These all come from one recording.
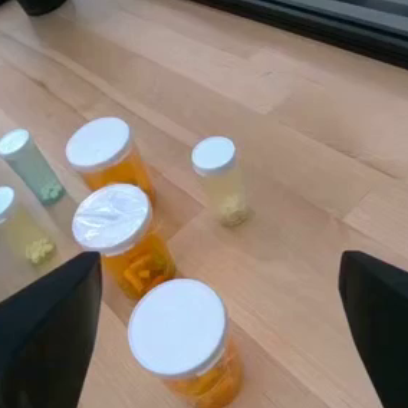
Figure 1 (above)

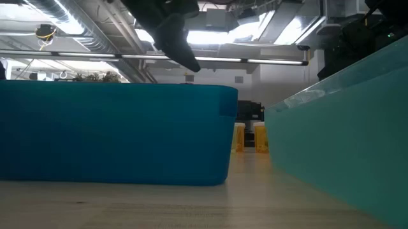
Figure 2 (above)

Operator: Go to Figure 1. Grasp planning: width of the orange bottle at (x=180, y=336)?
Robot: Around 0.044 m, I'd say.
